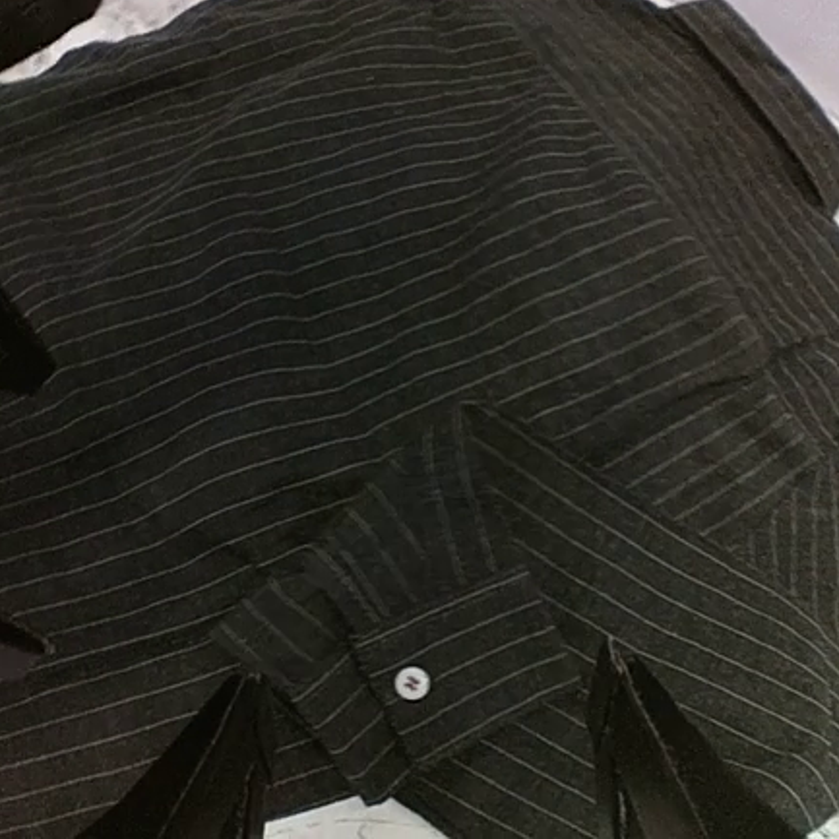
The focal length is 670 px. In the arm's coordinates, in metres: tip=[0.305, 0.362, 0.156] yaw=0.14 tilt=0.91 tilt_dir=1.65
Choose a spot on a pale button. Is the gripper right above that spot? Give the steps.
Pale button: pixel (413, 683)
Spot straight below the gripper: (390, 690)
Offset right in the picture ≈ 0.007 m
Offset up in the picture ≈ 0.003 m
Picture right, in the arm's axes = (cos(yaw), sin(yaw)) = (cos(0.14), sin(0.14)) = (0.990, 0.140)
Picture up, in the arm's axes = (-sin(yaw), cos(yaw)) = (-0.140, 0.990)
Move = offset right × picture right + offset up × picture up = 0.007 × (0.990, 0.140) + 0.003 × (-0.140, 0.990) = (0.007, 0.004) m
New position = tip + move = (0.305, 0.362) + (0.007, 0.004) = (0.312, 0.366) m
Length of the move = √(0.007² + 0.004²) = 0.008 m
Lined up (within 0.02 m)? 0.008 < 0.02, so yes
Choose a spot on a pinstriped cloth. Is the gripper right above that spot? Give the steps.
Pinstriped cloth: pixel (431, 266)
Spot straight below the gripper: (390, 690)
Offset right in the picture ≈ 0.017 m
Offset up in the picture ≈ 0.173 m
Picture right, in the arm's axes = (cos(yaw), sin(yaw)) = (cos(0.14), sin(0.14)) = (0.990, 0.140)
Picture up, in the arm's axes = (-sin(yaw), cos(yaw)) = (-0.140, 0.990)
Move = offset right × picture right + offset up × picture up = 0.017 × (0.990, 0.140) + 0.173 × (-0.140, 0.990) = (-0.007, 0.174) m
New position = tip + move = (0.305, 0.362) + (-0.007, 0.174) = (0.298, 0.536) m
Length of the move = √((-0.007)² + 0.174²) = 0.174 m
Lined up (within 0.02 m)? 0.174 ≥ 0.02, so no
